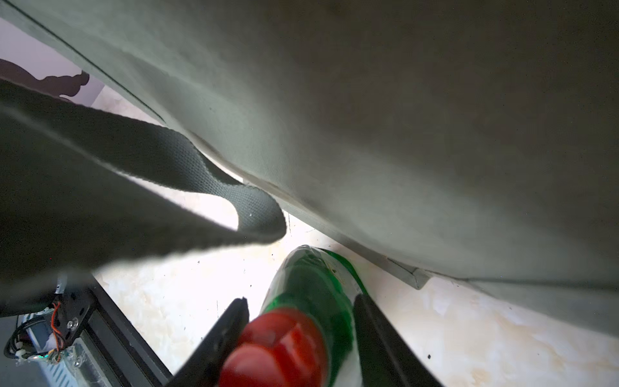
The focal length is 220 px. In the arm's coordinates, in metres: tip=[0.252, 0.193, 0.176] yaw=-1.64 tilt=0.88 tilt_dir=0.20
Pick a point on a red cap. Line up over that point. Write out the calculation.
Red cap: pixel (278, 356)
Going straight down, the gripper lands at: (303, 309)
Error right in the picture ≈ 0.003 m
Error up in the picture ≈ -0.008 m
Picture right, in the arm's axes = (cos(yaw), sin(yaw)) = (cos(-1.64), sin(-1.64)) = (-0.069, -0.998)
Picture up, in the arm's axes = (-sin(yaw), cos(yaw)) = (0.998, -0.069)
Move = error right · picture right + error up · picture up = 0.003 · (-0.069, -0.998) + (-0.008) · (0.998, -0.069) = (-0.008, -0.002) m
New position = tip + move = (0.252, 0.193) + (-0.008, -0.002) = (0.244, 0.191) m
Length of the move = √((-0.008)² + (-0.002)²) = 0.008 m
Lined up already (within 0.02 m)? 0.008 < 0.02, so yes
